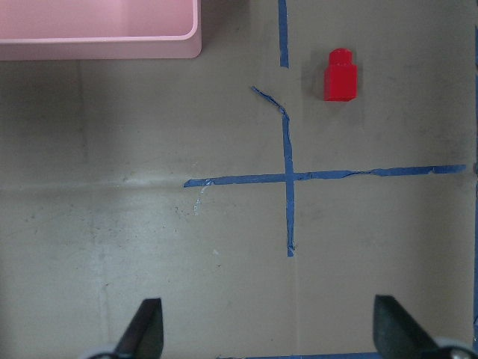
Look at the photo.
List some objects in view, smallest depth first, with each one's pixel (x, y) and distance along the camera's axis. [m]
red plastic block: [340, 80], 0.393 m
pink plastic bin: [30, 29], 0.422 m

